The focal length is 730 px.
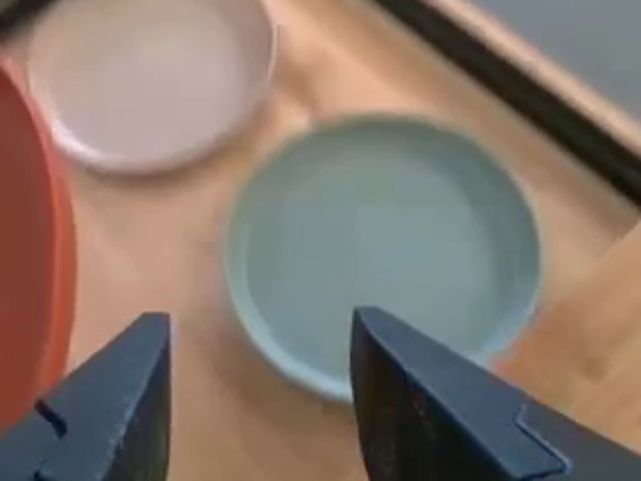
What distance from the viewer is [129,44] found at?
545mm

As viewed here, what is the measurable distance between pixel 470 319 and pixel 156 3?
335 mm

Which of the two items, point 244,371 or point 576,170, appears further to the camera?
point 576,170

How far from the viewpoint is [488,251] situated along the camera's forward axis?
1.524ft

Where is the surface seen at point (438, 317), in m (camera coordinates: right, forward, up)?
(0.067, 0.451, -0.045)

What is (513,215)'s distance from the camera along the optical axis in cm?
46.1

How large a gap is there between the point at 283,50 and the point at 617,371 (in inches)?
13.64

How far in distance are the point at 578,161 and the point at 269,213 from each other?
19.4 centimetres

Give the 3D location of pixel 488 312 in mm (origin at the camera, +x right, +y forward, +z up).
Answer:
(95, 451, -42)

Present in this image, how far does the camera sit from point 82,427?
0.218 feet

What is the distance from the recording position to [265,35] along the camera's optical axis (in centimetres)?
53.9

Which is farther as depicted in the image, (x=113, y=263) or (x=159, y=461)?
(x=113, y=263)

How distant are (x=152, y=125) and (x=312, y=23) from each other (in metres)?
0.14

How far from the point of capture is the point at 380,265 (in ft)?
1.53

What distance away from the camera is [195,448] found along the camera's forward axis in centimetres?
42.7

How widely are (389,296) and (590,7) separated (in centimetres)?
133.4

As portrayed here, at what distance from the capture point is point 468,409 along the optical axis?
0.08 m

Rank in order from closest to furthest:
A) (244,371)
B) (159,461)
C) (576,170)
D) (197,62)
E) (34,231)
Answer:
1. (159,461)
2. (34,231)
3. (244,371)
4. (576,170)
5. (197,62)

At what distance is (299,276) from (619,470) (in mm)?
399

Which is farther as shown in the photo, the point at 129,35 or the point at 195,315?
the point at 129,35

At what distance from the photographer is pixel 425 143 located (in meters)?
0.49

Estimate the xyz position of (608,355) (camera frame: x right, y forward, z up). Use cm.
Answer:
(9.6, 27.1, -3.9)

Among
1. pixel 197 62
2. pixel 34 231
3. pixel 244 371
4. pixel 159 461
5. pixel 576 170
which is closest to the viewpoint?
pixel 159 461
